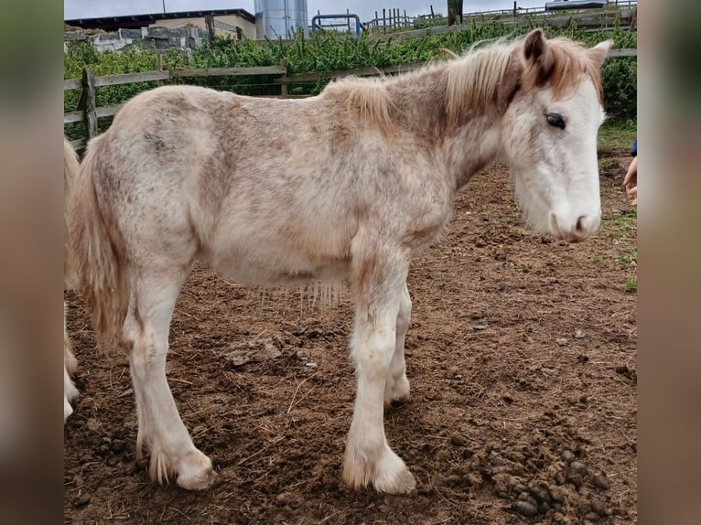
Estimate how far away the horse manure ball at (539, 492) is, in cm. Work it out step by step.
Edge pixels: (527, 491), (548, 491)
Real size: about 10.2 cm
Apparent size = 548 - 527 = 21 px
Focal length: about 500 px
Depth = focal length * real size / apparent size = 500 * 10.2 / 21 = 242.9 cm
